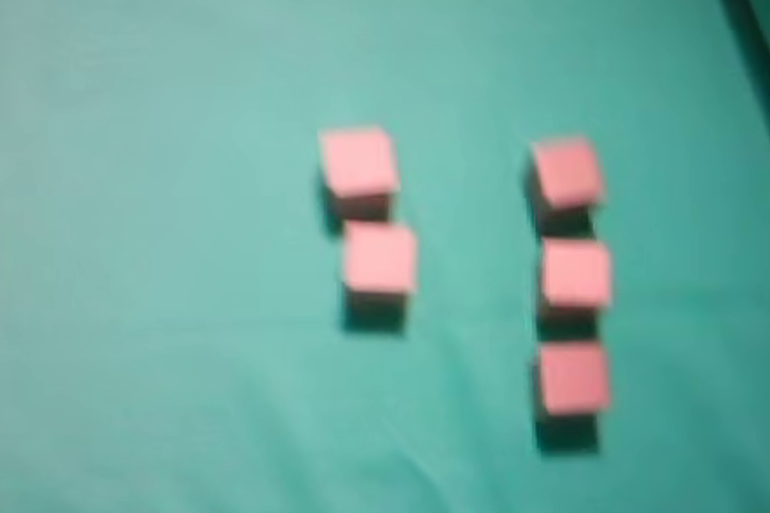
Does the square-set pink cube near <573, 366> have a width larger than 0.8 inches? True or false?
True
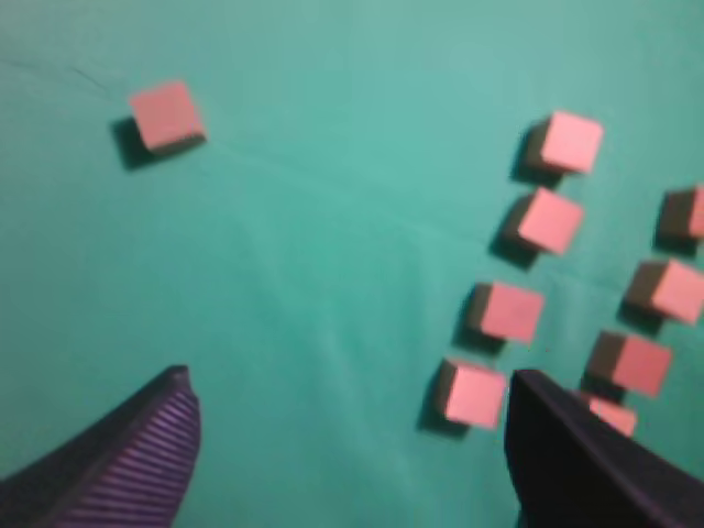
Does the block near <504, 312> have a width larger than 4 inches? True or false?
False
